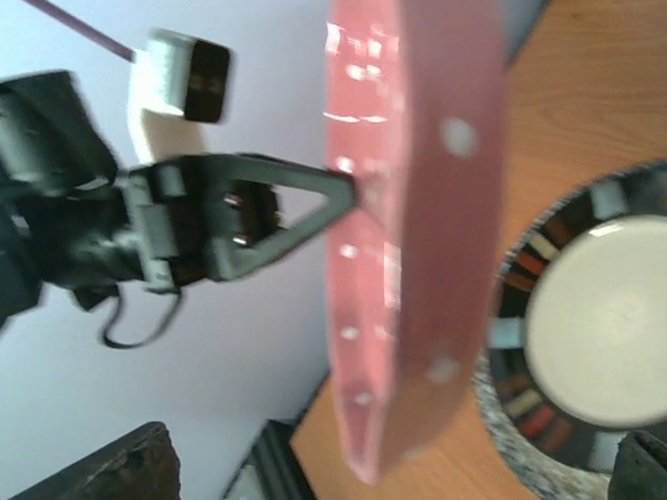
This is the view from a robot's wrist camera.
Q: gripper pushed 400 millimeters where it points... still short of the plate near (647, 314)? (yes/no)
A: no
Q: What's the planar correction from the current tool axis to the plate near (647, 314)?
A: 179 millimeters to the right, then 126 millimeters down
